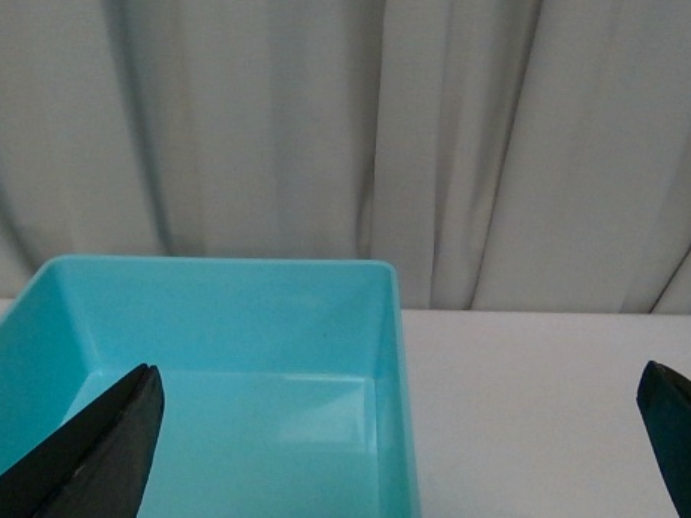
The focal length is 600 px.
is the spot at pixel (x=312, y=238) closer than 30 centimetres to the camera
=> no
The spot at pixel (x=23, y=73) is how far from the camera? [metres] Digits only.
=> 0.414
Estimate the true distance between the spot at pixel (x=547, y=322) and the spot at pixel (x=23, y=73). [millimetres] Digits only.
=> 465
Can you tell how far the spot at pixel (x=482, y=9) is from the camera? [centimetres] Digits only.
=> 38.4
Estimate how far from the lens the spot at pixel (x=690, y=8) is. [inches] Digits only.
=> 14.7
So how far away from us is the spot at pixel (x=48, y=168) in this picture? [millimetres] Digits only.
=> 457
